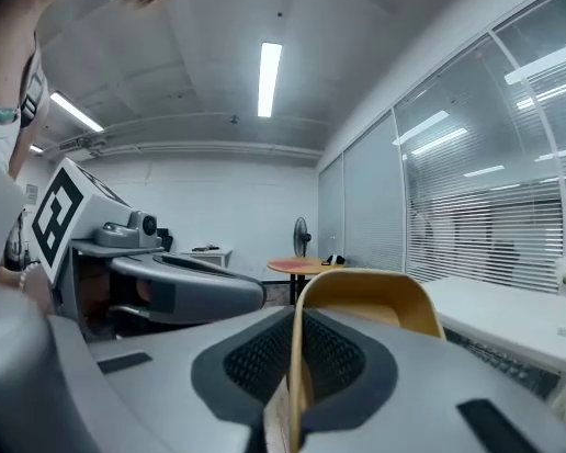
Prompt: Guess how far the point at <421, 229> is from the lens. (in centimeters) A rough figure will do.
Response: 98 cm, roughly.

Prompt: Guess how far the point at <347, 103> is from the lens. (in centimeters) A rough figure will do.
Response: 202 cm, roughly.

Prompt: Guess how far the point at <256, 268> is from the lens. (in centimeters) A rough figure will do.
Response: 327 cm, roughly.

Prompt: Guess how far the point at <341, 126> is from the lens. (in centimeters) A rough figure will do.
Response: 225 cm, roughly.

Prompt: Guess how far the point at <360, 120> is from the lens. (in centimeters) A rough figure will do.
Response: 174 cm, roughly.

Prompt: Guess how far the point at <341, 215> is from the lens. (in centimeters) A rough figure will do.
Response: 230 cm, roughly.

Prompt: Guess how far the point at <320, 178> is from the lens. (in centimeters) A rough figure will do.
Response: Somewhere near 319 cm.

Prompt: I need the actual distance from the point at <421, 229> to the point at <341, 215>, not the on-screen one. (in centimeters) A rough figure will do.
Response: My estimate is 134 cm.

